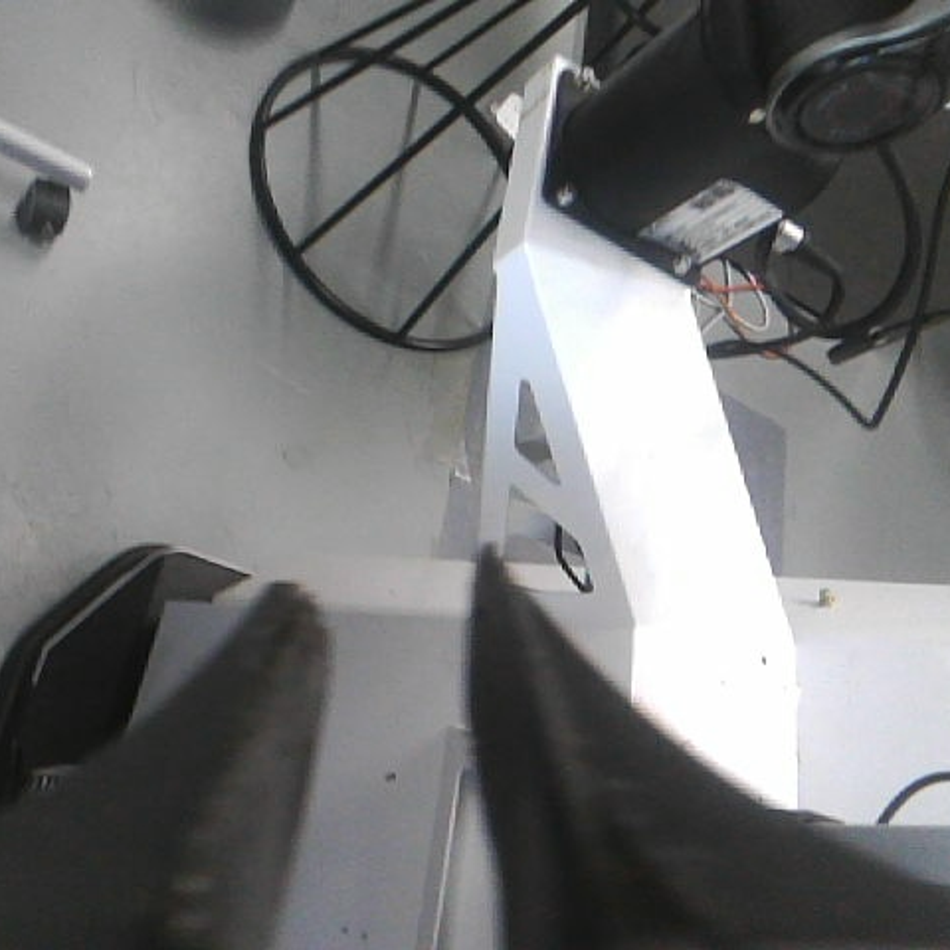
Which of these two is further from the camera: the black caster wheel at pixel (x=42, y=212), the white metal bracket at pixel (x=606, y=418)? The black caster wheel.
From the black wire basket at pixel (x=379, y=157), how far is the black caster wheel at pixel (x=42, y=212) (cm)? 53.3 centimetres.
